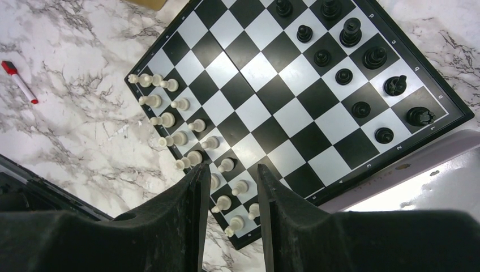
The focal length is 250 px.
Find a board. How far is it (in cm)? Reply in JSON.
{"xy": [272, 104], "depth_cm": 27.2}
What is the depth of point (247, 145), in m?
0.289
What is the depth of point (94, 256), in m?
0.040
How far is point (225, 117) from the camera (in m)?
0.295
